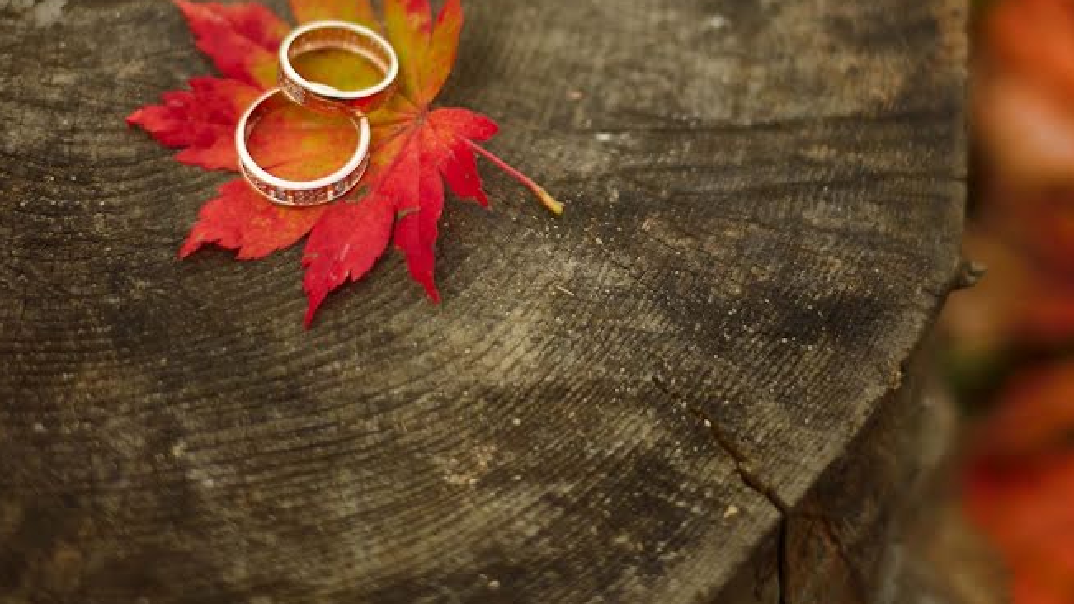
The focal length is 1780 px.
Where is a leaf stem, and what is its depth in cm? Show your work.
Position in the image: (522, 180)
Opposite edges: (467, 139), (563, 212)
Apparent span = sqrt((563 - 467)**2 + (212 - 139)**2) = 121 px
True span ~ 1.9 cm
Distance from the camera = focal length * true span / apparent span = 1780 * 1.9 / 121 = 28.0 cm
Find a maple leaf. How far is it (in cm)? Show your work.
Position in the image: (329, 139)
Opposite edges: (193, 80), (556, 212)
Apparent span = sqrt((556 - 193)**2 + (212 - 80)**2) = 386 px
True span ~ 6.0 cm
Distance from the camera = focal length * true span / apparent span = 1780 * 6.0 / 386 = 27.7 cm
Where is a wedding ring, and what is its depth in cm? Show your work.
Position in the image: (310, 185)
Opposite edges: (240, 155), (367, 169)
Apparent span = sqrt((367 - 240)**2 + (169 - 155)**2) = 128 px
True span ~ 2.0 cm
Distance from the camera = focal length * true span / apparent span = 1780 * 2.0 / 128 = 27.8 cm
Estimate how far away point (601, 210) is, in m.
0.278
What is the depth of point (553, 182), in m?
0.280
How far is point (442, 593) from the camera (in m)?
0.247
